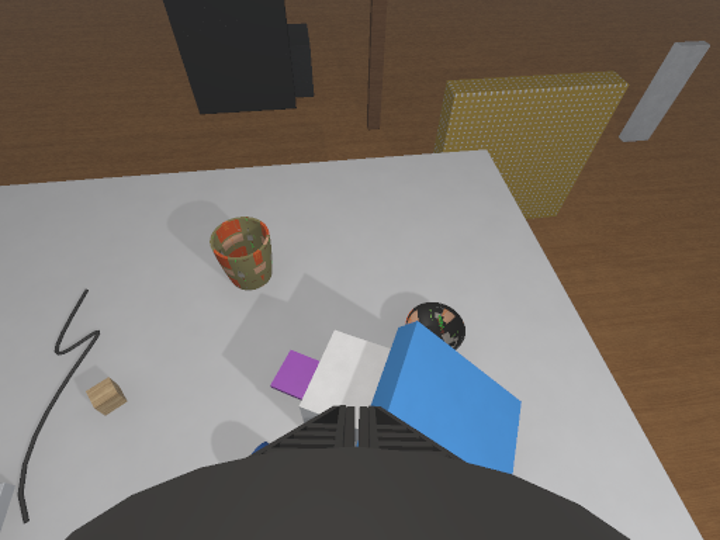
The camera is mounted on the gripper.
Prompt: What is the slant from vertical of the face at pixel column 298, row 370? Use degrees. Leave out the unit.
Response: 90

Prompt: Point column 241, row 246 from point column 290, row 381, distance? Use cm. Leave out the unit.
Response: 24.4

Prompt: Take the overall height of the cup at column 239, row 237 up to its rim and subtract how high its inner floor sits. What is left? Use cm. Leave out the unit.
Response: 8.1

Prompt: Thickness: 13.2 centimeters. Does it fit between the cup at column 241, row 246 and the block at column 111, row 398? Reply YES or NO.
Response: YES

